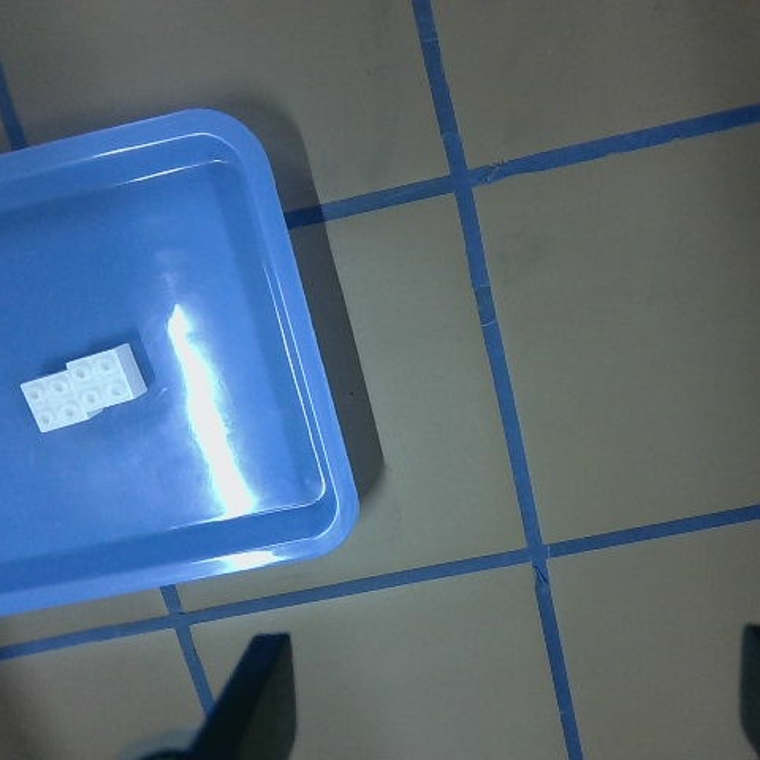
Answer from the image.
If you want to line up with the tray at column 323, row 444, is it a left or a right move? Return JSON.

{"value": "left"}

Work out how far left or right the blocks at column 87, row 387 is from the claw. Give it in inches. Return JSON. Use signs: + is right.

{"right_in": -9.2}

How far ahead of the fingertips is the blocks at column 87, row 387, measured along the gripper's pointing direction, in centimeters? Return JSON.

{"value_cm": 28.1}

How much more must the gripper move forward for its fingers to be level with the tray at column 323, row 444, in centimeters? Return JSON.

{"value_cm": 27.4}

